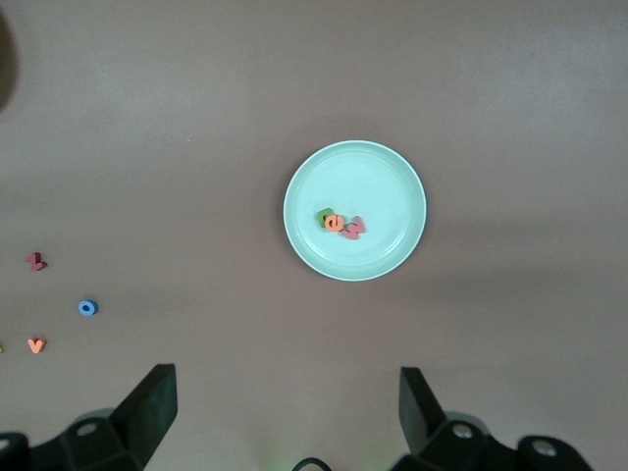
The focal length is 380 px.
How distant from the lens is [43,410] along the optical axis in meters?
0.642

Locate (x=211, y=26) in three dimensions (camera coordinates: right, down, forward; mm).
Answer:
(-138, -279, 497)

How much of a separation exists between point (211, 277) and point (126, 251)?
13.4cm

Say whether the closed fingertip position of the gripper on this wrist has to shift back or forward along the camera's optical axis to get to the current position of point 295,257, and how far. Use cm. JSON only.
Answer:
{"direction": "forward", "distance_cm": 40.6}

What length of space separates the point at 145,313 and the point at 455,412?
0.527m

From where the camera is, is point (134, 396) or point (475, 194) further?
point (475, 194)

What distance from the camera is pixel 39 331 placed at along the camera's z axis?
607 millimetres

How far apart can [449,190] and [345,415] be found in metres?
0.401

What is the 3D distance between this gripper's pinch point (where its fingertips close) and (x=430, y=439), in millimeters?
70

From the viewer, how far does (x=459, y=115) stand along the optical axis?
517 millimetres

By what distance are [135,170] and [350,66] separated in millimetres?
335

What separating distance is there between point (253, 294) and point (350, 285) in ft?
0.491

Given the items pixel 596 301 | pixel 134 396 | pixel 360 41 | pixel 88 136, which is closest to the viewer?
pixel 134 396

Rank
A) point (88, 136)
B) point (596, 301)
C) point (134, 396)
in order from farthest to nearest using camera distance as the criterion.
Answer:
1. point (596, 301)
2. point (88, 136)
3. point (134, 396)

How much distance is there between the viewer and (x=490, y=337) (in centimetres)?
59.2

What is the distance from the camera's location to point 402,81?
50.8cm

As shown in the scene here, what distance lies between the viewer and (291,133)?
1.730ft

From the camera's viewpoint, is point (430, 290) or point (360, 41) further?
point (430, 290)

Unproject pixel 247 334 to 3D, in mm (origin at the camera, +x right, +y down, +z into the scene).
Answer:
(-109, 154, 601)

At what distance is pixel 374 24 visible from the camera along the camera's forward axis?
49.2cm

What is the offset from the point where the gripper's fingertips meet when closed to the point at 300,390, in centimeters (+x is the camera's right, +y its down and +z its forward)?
(-1.5, 19.2, 45.8)

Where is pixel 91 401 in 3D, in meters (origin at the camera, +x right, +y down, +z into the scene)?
(-0.380, 0.279, 0.637)

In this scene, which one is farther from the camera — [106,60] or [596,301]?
[596,301]

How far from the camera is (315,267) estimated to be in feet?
1.803

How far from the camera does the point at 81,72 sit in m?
0.513

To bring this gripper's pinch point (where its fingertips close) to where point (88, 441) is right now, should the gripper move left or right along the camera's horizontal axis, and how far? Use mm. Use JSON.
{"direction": "left", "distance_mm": 50}

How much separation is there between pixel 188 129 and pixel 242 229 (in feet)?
0.521
